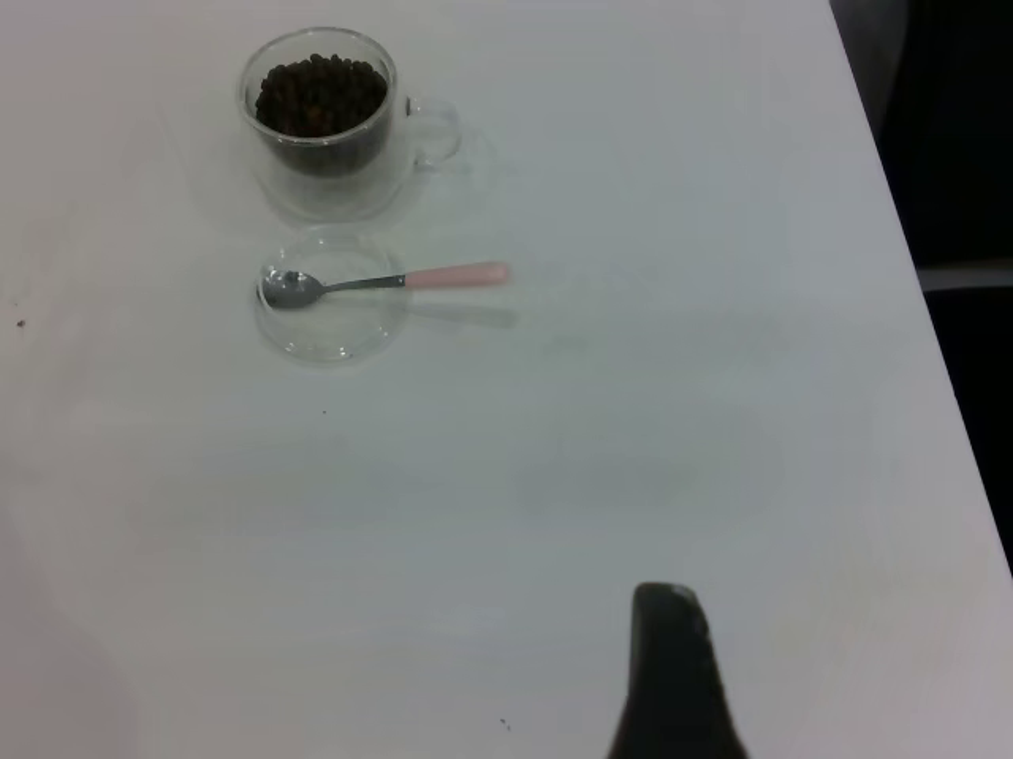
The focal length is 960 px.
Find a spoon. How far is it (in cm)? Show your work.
Pixel: (287, 288)
Edge pixels: (261, 290), (507, 280)
Span in pixels = √((507 - 261)² + (290 - 280)²) = 246 px
Actual span ≈ 14.0 cm
Distance = focal length · actual span / span in pixels = 960 · 14.0 / 246 = 54.6 cm
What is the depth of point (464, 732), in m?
0.438
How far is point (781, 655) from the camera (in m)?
0.454
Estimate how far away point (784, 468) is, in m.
0.499
